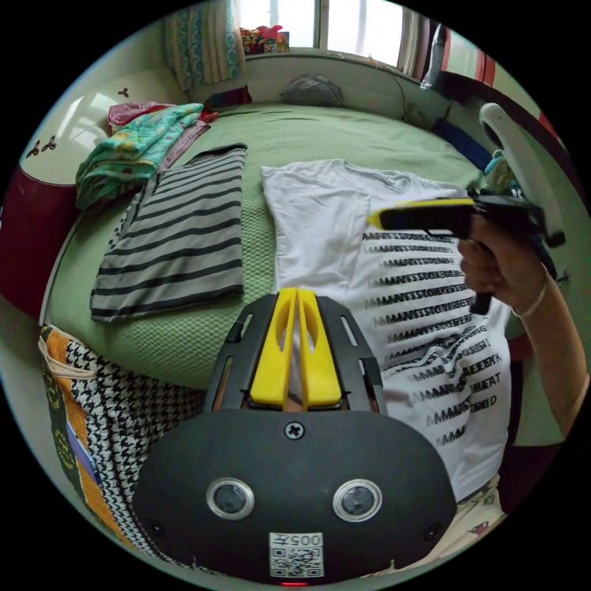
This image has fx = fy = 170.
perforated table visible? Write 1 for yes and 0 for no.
0
What depth would a depth sensor at the camera report for the surface at (372,198)?
About 30.0 centimeters
Please give distance of the surface at (260,233) from the surface at (182,183).
About 25.9 centimeters
